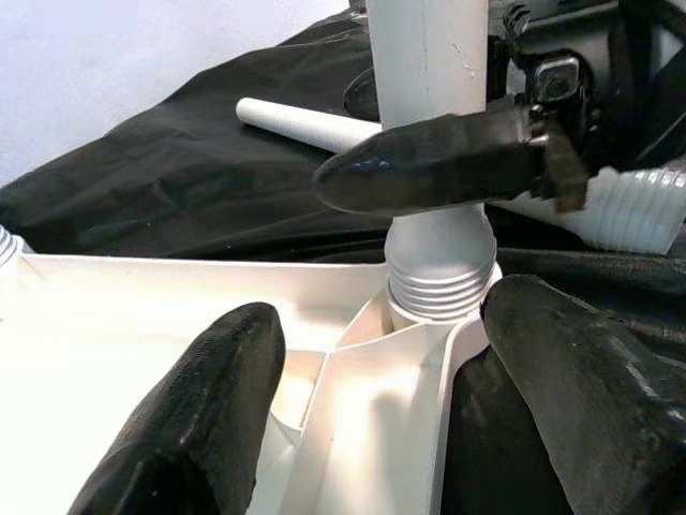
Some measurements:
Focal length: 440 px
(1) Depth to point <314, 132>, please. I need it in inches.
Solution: Roughly 13.7 in from the viewpoint.
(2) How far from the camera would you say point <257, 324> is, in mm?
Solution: It's roughly 88 mm from the lens.
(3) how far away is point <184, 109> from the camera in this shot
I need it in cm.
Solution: Estimated at 47.5 cm.
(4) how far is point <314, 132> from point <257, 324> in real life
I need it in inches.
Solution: Approximately 11.1 in.
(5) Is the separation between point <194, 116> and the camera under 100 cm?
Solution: Yes
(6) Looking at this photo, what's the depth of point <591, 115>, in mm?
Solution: Depth: 131 mm.
